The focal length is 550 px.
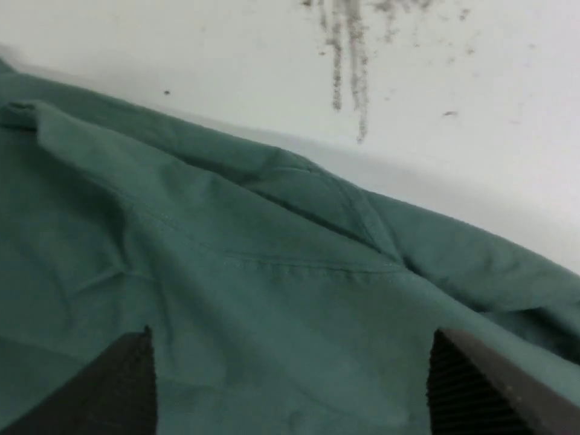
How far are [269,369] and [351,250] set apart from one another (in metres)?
0.074

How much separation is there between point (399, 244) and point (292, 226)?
5.5 cm

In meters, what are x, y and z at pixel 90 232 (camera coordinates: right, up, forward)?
(-0.107, -0.008, 0.291)

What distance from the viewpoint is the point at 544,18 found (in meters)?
0.292

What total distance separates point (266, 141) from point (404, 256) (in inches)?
3.93

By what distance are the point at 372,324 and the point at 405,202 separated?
6.5 centimetres

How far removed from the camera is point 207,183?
0.282 meters

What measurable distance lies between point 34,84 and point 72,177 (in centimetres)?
6.5

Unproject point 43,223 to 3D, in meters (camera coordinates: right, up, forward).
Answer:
(-0.134, -0.003, 0.291)

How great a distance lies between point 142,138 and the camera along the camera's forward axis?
30.2 centimetres

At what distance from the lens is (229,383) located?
0.283m

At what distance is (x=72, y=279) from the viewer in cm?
28.8

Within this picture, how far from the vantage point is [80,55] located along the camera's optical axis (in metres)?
0.330

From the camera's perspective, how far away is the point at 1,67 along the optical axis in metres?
0.324

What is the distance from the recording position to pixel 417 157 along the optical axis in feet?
0.966

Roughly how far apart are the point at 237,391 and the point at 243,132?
0.142 m

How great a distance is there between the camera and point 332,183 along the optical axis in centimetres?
28.4

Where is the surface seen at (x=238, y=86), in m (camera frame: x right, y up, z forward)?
(-0.029, 0.075, 0.313)
